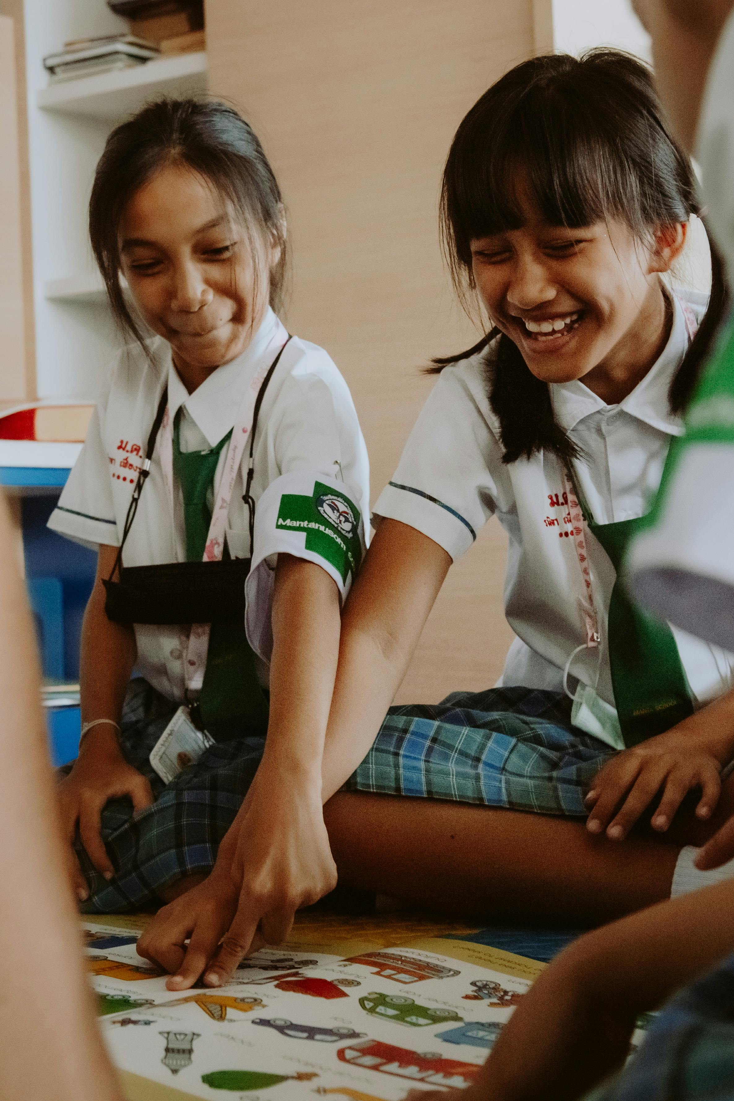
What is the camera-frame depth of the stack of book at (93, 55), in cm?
200.2
